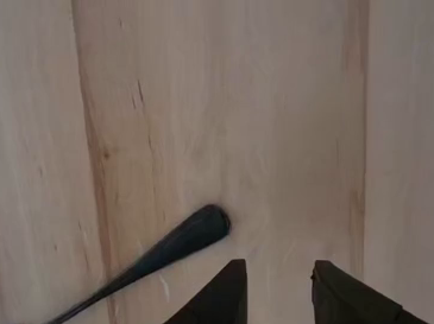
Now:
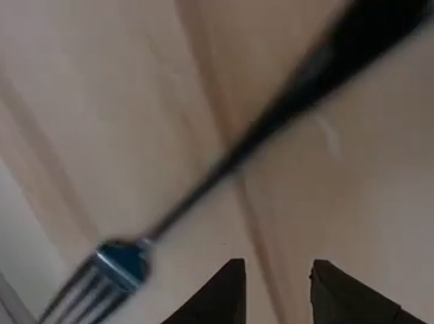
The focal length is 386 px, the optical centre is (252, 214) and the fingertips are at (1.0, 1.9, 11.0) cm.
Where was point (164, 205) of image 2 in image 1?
[60, 309]
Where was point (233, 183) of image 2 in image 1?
[107, 302]
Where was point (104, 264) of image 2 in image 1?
out of view
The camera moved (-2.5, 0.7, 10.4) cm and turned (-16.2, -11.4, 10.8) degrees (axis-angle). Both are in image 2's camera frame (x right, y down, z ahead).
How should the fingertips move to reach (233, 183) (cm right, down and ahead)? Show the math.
In image 1: (107, 302)
Lens distortion: small
With the camera's turn undone = (107, 302) rotated by (16.2, 11.4, -10.8) degrees = (200, 207)
Parallax in x = 200 - 233 = -33 px
Pixels from centre = 200 - 252 = -52 px
Depth = (focal length * move right - pixels from centre * move ahead) / parallax = (386 * (-2.5) - (-52) * 10.4) / (-33) = (-965 - (-540.8)) / (-33) = -424.2 / (-33) = 12.9 cm
Right of the camera = (x - centre x) * depth / focal length = (233 - 252) * 12.9 / 386 = -0.6 cm
Down from the camera = (y - centre y) * depth / focal length = (183 - 214) * 12.9 / 386 = -1.0 cm
Offset = (right, down, depth) - fingertips = (-0.6, -1.0, 12.9) - (1.0, 1.9, 11.0) = (-1.6, -2.9, 1.9) cm
Between the fingers? no
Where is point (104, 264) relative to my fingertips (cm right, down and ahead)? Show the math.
In image 1: out of view, so can't triangulate
Depth ≈ 16.7 cm
Right of the camera = (x - centre x) * depth / focal length = (104 - 252) * 16.7 / 386 = -6.4 cm
Down from the camera = (y - centre y) * depth / focal length = (264 - 214) * 16.7 / 386 = 2.2 cm
Offset = (right, down, depth) - fingertips = (-6.4, 2.2, 16.7) - (1.0, 1.9, 11.0) = (-7.4, 0.3, 5.7) cm
Between the fingers? no
